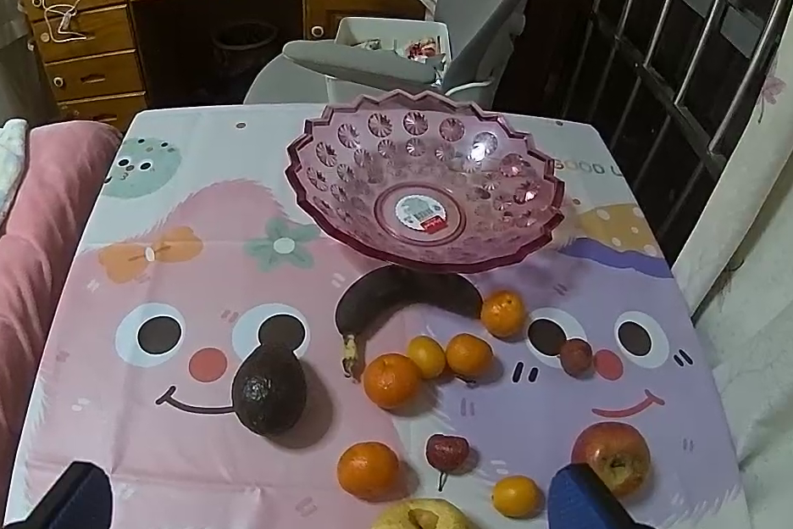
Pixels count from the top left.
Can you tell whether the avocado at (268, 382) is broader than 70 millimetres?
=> no
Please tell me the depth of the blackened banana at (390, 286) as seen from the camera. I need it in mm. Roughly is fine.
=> 456 millimetres
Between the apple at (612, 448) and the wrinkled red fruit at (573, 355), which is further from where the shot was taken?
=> the wrinkled red fruit
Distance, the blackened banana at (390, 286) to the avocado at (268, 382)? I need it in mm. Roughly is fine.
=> 148 millimetres
